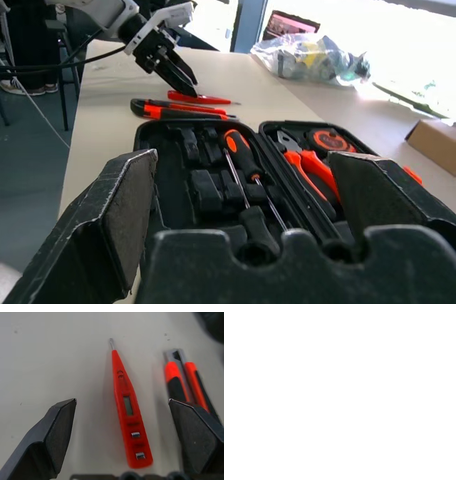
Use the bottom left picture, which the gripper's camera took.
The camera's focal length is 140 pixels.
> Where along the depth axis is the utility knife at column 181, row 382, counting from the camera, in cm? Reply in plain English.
The camera is 11.6 centimetres from the utility knife at column 181, row 382.
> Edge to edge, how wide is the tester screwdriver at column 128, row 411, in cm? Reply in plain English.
Probably around 1.6 centimetres.
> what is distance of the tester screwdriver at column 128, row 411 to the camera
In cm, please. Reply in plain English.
10.3 centimetres or so.
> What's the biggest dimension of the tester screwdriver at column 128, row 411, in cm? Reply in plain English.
About 9.7 centimetres, I think.
